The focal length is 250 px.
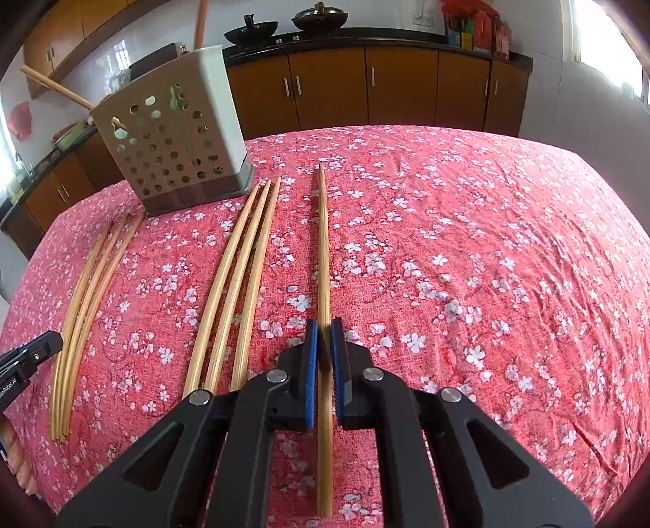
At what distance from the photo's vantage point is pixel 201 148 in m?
0.18

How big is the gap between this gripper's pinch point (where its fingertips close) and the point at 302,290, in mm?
32

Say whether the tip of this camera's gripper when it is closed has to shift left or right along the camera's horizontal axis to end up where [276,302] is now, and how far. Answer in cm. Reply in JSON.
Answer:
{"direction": "left", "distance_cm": 2.9}

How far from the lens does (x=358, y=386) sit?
0.07m

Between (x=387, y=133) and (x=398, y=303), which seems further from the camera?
(x=387, y=133)

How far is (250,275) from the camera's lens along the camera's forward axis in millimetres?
152

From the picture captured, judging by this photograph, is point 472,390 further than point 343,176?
No

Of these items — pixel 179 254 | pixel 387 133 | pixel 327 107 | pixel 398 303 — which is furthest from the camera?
pixel 327 107

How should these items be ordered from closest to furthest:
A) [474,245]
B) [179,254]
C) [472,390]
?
[472,390]
[474,245]
[179,254]

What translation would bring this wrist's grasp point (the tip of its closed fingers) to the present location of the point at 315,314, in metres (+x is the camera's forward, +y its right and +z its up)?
(0.009, -0.006, 0.009)

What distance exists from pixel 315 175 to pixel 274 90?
113.8 cm

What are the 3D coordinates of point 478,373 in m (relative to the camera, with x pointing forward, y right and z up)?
(0.103, 0.080, -0.057)

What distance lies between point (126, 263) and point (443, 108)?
5.196 ft

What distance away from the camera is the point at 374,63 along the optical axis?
3.089ft

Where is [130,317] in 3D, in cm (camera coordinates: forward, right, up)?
(14.4, -14.6, -4.0)

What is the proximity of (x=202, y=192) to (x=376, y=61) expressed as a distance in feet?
4.09

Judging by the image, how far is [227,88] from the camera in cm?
17.0

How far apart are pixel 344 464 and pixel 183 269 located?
167 millimetres

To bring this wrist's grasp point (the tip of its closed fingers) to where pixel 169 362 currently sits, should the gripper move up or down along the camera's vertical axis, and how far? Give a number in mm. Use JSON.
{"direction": "down", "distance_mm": 24}

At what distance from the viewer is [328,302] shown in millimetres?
137

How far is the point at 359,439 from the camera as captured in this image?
93 mm

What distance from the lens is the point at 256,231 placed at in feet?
0.60

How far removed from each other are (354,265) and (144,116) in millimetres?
210

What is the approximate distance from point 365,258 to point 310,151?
0.552 ft

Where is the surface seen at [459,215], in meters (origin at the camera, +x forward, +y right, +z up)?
(0.180, 0.110, 0.040)

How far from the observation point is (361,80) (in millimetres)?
1019

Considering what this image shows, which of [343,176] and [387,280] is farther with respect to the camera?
[343,176]
